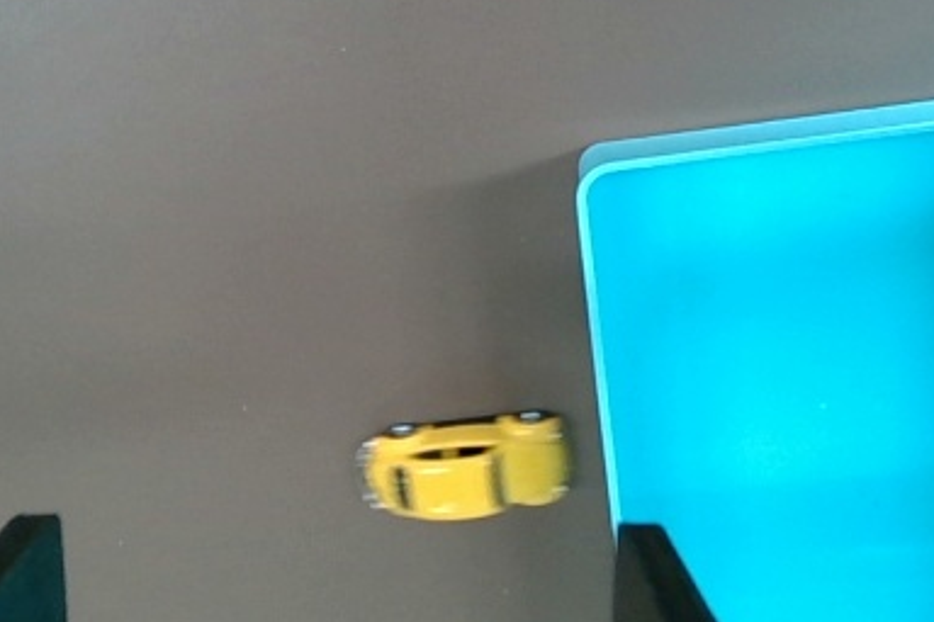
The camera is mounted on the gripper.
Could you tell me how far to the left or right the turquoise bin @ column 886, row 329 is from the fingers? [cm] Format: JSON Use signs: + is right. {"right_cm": 26}
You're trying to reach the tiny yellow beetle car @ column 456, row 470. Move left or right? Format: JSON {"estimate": "right"}
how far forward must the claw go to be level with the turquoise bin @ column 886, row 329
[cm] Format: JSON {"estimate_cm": 31}
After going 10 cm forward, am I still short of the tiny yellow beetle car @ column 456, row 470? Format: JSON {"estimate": true}
